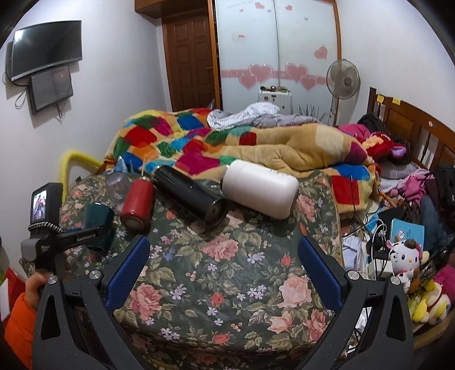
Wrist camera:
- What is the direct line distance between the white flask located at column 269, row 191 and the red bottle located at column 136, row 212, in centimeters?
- Straight line: 23.7 centimeters.
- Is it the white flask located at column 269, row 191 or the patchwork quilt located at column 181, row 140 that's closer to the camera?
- The white flask is nearer.
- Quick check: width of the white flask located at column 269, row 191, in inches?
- Probably around 3.1 inches.
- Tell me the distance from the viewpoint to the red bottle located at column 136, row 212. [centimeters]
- 29.3 centimeters from the camera.
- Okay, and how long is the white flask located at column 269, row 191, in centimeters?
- Approximately 13.5 centimeters.
